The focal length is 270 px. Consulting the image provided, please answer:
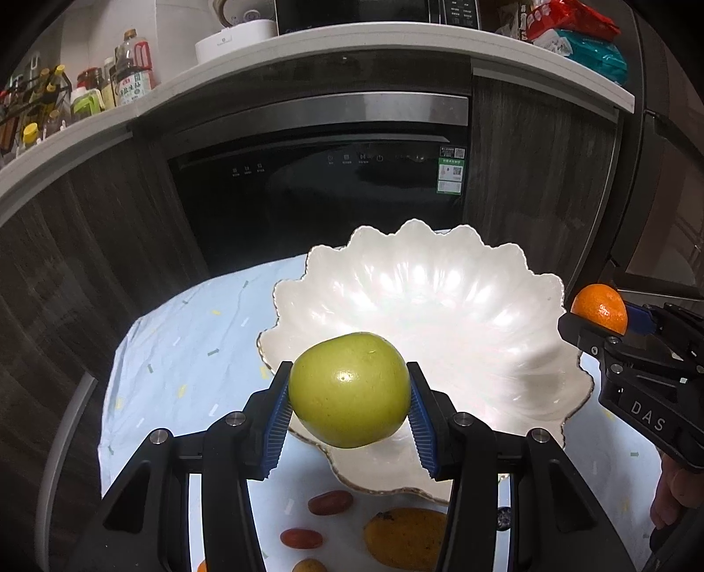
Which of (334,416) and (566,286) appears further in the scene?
(566,286)

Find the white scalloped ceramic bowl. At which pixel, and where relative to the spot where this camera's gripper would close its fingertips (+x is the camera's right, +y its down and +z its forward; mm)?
(440,308), offset (101, -24, 155)

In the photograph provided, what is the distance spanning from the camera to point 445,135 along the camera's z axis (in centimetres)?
35.1

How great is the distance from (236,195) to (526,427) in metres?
0.574

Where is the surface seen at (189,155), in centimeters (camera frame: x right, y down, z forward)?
(-32.2, -29.0, 42.1)

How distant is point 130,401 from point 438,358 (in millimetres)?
340

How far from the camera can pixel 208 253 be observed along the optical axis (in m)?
0.600

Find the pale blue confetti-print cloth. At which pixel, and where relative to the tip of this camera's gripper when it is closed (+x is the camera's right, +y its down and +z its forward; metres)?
(185, 343), offset (-0.196, 0.020, 0.150)

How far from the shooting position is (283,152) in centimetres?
41.1

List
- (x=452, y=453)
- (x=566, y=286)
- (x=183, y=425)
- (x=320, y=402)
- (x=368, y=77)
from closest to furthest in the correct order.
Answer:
(x=452, y=453), (x=320, y=402), (x=183, y=425), (x=368, y=77), (x=566, y=286)

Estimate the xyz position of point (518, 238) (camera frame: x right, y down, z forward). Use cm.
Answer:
(33.7, -11.9, 44.9)

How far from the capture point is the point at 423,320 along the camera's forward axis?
0.912 feet

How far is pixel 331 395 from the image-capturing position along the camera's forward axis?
81mm

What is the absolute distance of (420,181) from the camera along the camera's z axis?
0.416m

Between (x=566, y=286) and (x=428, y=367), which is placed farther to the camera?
(x=566, y=286)

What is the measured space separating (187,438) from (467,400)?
0.702 feet

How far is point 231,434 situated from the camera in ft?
0.208

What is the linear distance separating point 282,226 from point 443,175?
0.323 metres

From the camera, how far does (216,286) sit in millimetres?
355
